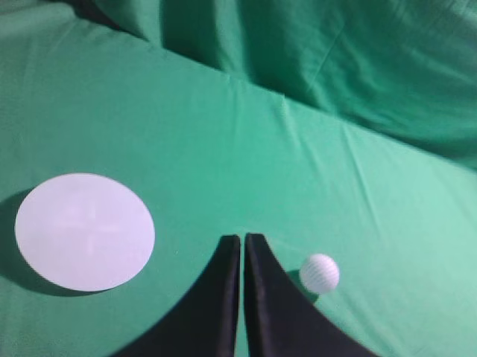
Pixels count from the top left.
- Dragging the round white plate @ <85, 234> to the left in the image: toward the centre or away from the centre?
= away from the centre
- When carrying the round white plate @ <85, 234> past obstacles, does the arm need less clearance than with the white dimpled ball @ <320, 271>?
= no
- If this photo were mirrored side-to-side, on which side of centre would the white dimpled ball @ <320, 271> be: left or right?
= left
